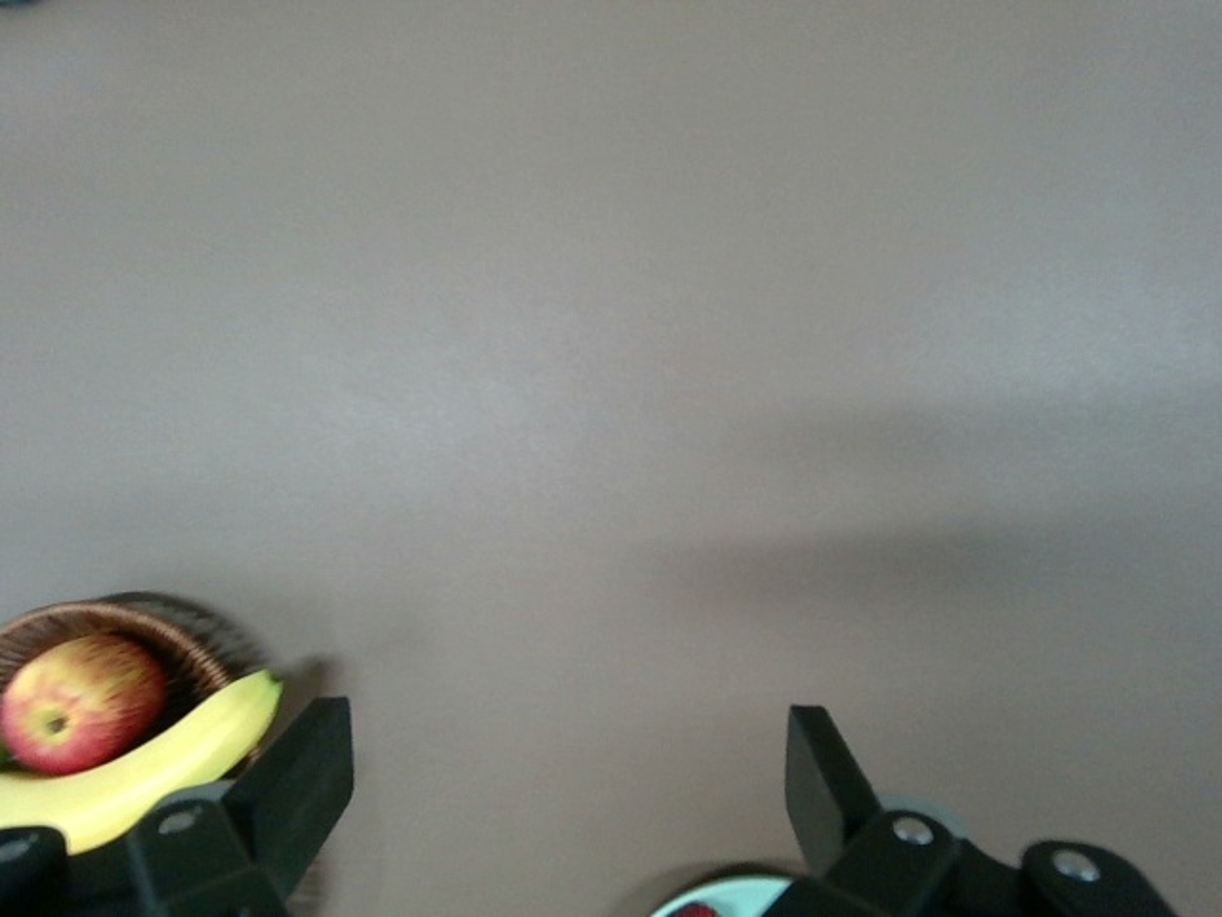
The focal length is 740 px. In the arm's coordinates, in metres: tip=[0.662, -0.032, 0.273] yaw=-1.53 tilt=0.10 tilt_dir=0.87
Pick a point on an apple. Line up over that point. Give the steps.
Apple: at (75, 698)
Where the gripper would land: (637, 562)
Offset right in the image ≈ -0.304 m
Offset up in the image ≈ -0.061 m
Image right, in the arm's axes = (cos(yaw), sin(yaw)) = (cos(-1.53), sin(-1.53)) = (0.041, -0.999)
Image up, in the arm's axes = (-sin(yaw), cos(yaw)) = (0.999, 0.041)
Move = offset right × image right + offset up × image up = -0.304 × (0.041, -0.999) + (-0.061) × (0.999, 0.041) = (-0.073, 0.301) m
Goal = tip + move = (0.662, -0.032) + (-0.073, 0.301) = (0.589, 0.269) m
Distance to move = √((-0.073)² + 0.301²) = 0.310 m
Lined up before moving (within 0.02 m)? 0.310 ≥ 0.02, so no
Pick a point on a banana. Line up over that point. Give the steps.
Banana: at (161, 763)
Where the gripper would land: (637, 562)
Offset right in the image ≈ -0.252 m
Offset up in the image ≈ -0.094 m
Image right, in the arm's axes = (cos(yaw), sin(yaw)) = (cos(-1.53), sin(-1.53)) = (0.041, -0.999)
Image up, in the arm's axes = (-sin(yaw), cos(yaw)) = (0.999, 0.041)
Move = offset right × image right + offset up × image up = -0.252 × (0.041, -0.999) + (-0.094) × (0.999, 0.041) = (-0.104, 0.248) m
Goal = tip + move = (0.662, -0.032) + (-0.104, 0.248) = (0.558, 0.216) m
Distance to move = √((-0.104)² + 0.248²) = 0.269 m
Lined up before moving (within 0.02 m)? 0.269 ≥ 0.02, so no
